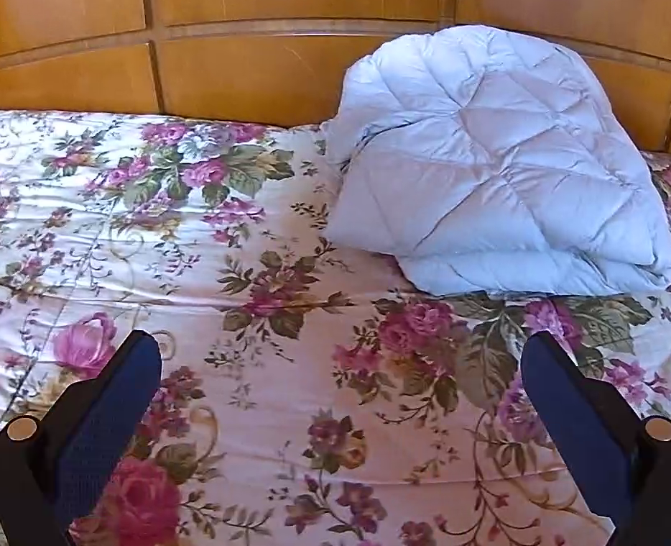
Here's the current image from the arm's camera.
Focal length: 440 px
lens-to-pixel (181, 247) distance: 39.8cm
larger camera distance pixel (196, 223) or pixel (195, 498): pixel (196, 223)
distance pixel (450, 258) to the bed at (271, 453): 18.1cm
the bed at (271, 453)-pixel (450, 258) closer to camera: the bed at (271, 453)
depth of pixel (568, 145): 31.4cm
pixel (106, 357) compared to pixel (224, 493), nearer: pixel (224, 493)
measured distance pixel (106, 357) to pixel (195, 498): 13.6cm
